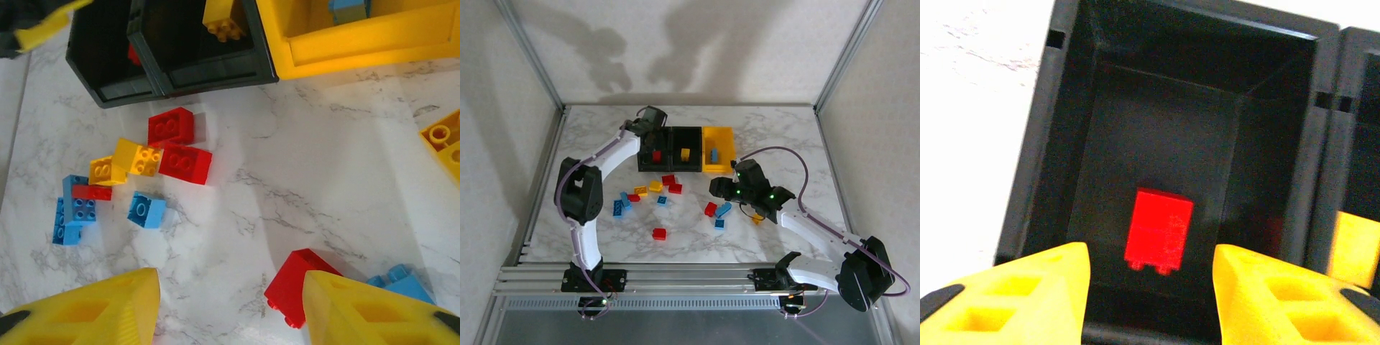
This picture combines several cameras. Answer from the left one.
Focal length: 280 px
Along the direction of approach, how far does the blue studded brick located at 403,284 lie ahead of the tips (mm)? About 45 mm.
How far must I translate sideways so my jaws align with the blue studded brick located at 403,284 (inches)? Right 3.7 in.
